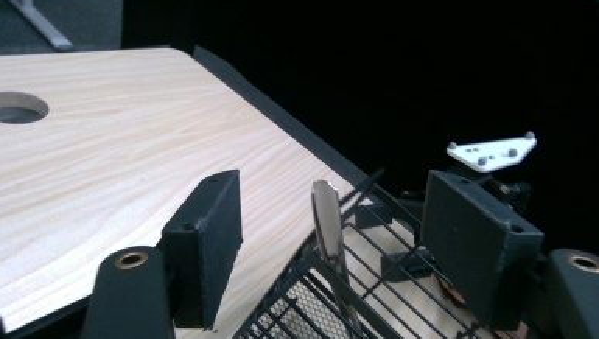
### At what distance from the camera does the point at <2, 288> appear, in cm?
20.1 centimetres or so.

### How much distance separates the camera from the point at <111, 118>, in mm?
Maybe 343 millimetres.

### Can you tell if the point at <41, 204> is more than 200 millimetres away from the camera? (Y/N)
Y.

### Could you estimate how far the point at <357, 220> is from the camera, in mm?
I'd estimate 344 millimetres.

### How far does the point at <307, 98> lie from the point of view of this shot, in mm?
1402 millimetres.

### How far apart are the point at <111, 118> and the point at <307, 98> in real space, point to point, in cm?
Roughly 110.8 centimetres in a straight line.

